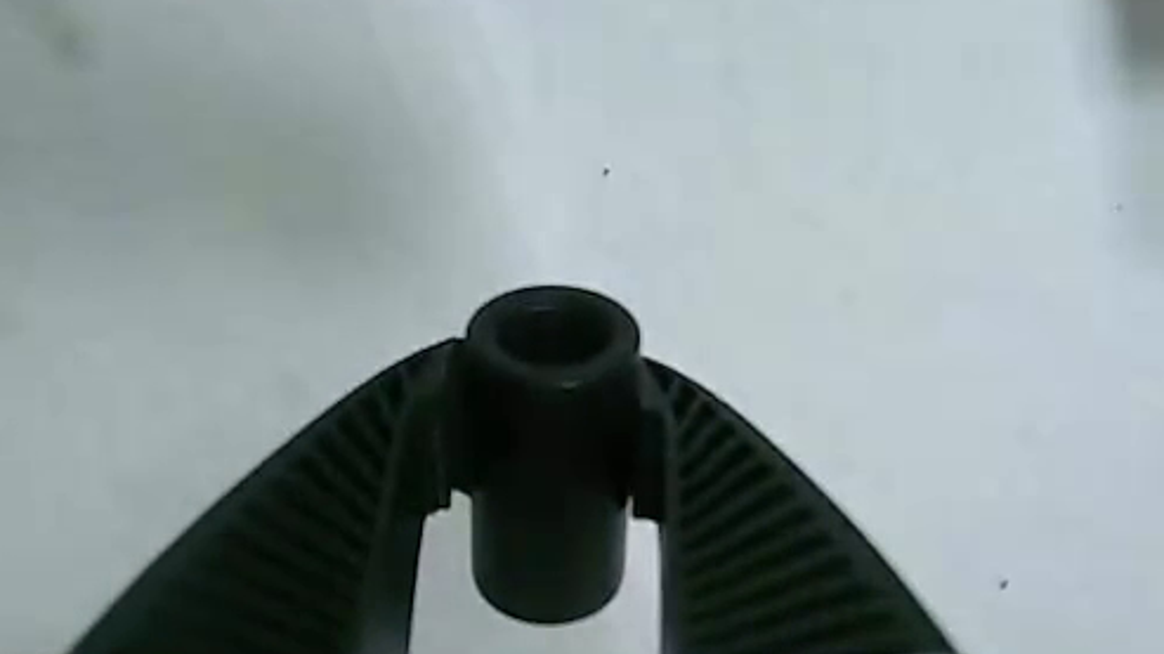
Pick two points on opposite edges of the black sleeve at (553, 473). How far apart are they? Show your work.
True span ≈ 4.4 cm
Edges: (553, 286), (553, 622)
Apparent span = 622 - 286 = 336 px
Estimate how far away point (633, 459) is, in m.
0.13
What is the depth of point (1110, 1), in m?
0.17
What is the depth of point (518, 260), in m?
0.18
